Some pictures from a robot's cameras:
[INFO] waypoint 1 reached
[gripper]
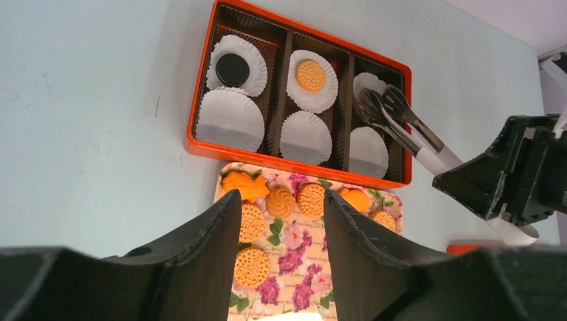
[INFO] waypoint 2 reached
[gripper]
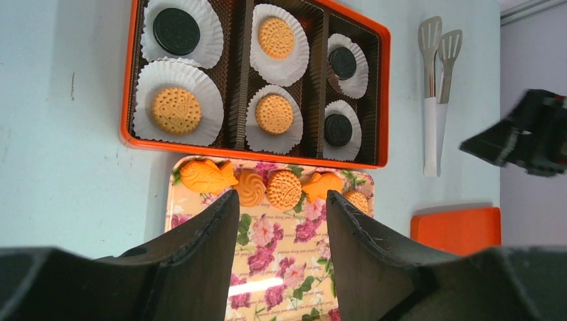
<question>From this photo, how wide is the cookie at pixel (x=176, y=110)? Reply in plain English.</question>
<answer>The width across the cookie at pixel (x=176, y=110) works out to 4.8 centimeters.</answer>
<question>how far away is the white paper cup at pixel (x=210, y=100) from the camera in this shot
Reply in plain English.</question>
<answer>From the look of it, the white paper cup at pixel (x=210, y=100) is 31.1 centimeters from the camera.</answer>
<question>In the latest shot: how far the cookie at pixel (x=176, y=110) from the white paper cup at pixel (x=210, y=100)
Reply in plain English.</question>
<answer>The actual distance between the cookie at pixel (x=176, y=110) and the white paper cup at pixel (x=210, y=100) is close to 3.9 centimeters.</answer>
